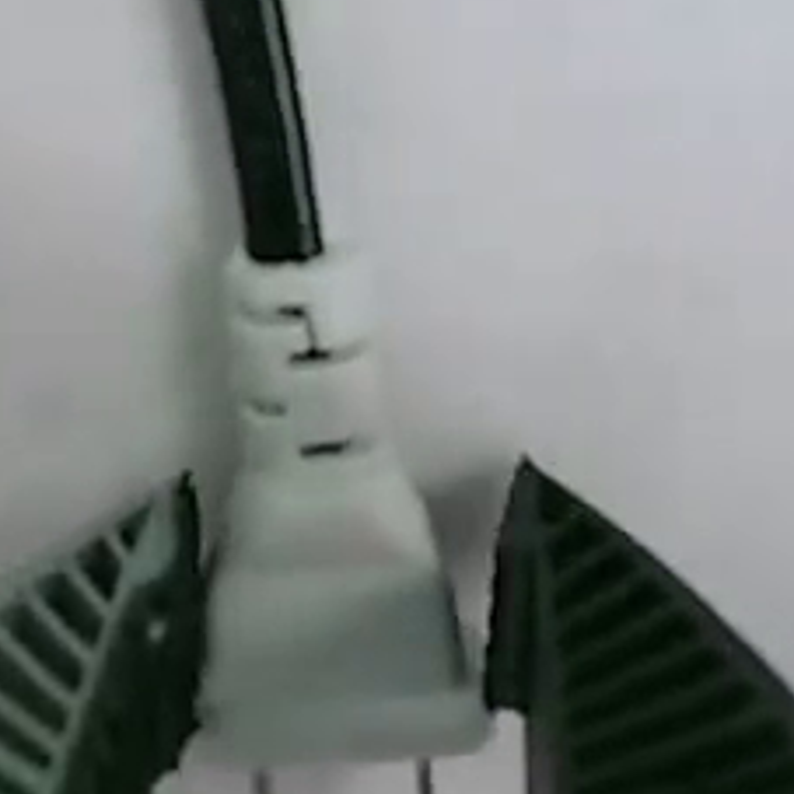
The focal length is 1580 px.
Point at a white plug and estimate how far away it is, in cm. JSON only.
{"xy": [334, 627], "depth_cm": 12.1}
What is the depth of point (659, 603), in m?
0.109
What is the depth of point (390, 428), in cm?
13.3
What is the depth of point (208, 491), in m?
0.139
